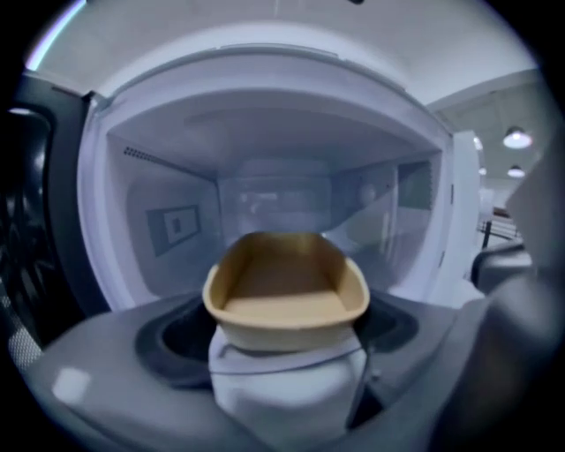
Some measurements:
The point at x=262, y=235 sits 16 cm from the camera.
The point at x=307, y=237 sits 16 cm from the camera.
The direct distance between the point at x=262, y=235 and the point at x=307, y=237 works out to 6 cm.
